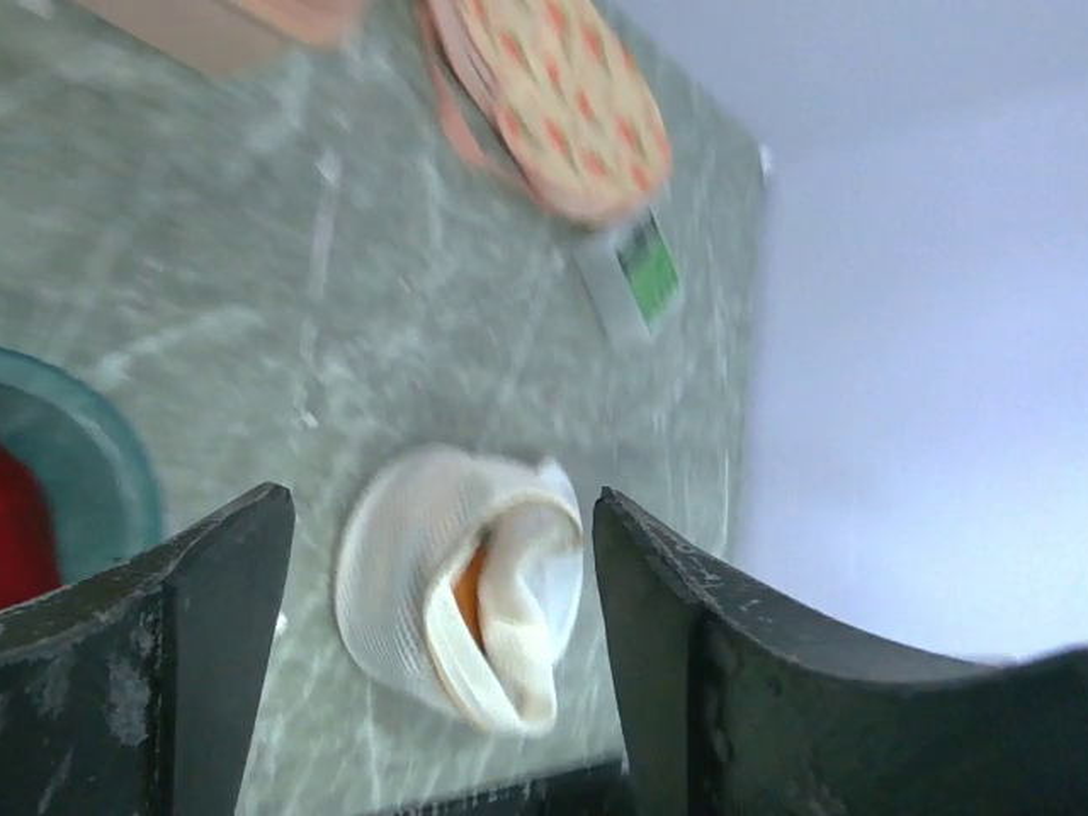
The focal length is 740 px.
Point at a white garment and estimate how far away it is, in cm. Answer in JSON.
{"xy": [449, 500], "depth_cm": 41.2}
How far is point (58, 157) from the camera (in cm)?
36.2
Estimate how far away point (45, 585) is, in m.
0.30
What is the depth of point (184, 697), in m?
0.09
